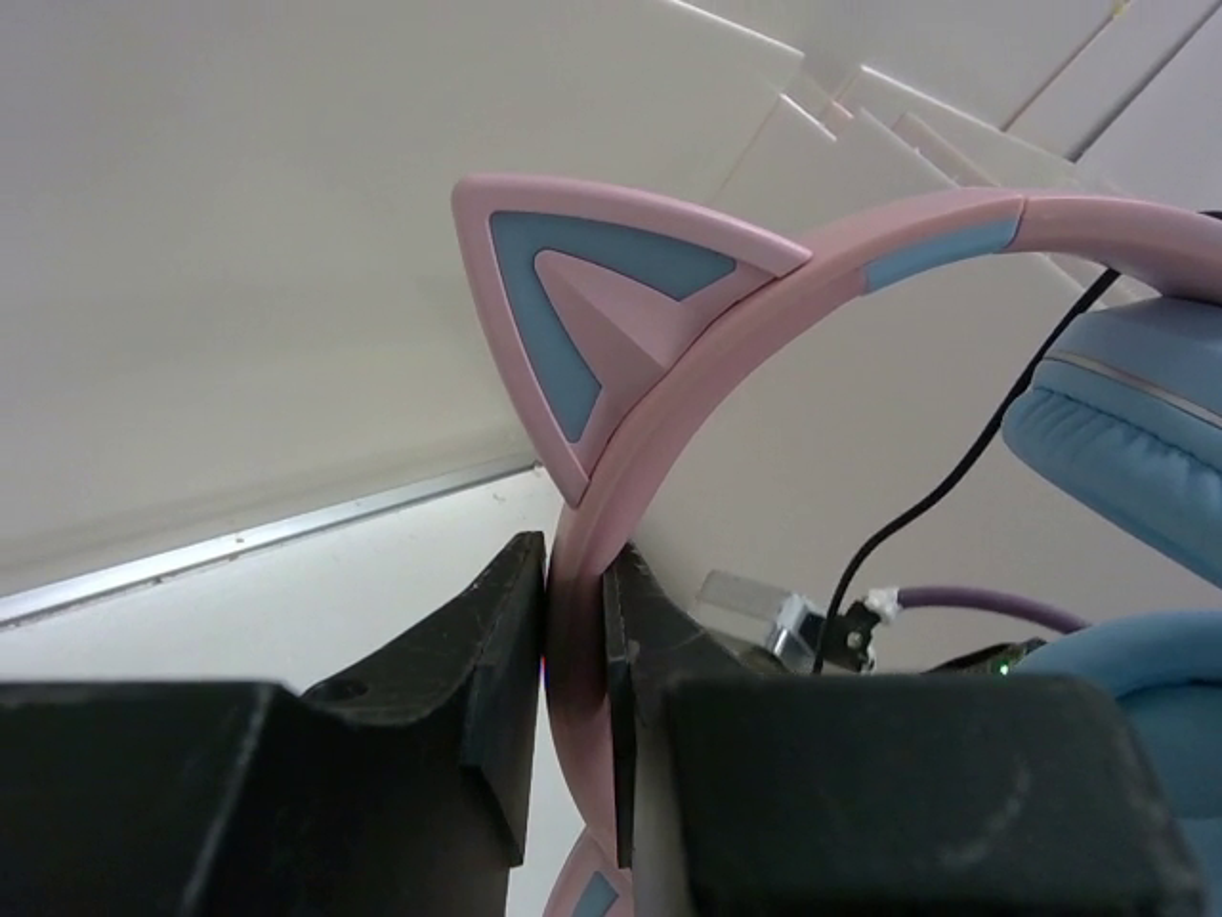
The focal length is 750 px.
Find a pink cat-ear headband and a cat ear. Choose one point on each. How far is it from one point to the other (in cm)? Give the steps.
Pink cat-ear headband: at (631, 304), depth ~ 11.2 cm
Cat ear: at (600, 281), depth ~ 11.1 cm
Offset across the image ~ 0.5 cm
Depth offset = 11.2 - 11.1 = 0.1 cm
Distance = sqrt(offset across the image**2 + depth offset**2) = sqrt(0.5**2 + 0.1**2) = 0.5 cm
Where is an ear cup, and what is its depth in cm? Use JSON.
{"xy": [1117, 419], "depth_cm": 12.5}
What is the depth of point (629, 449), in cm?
11.6
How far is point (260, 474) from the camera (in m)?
0.68
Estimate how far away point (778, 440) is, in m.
0.83
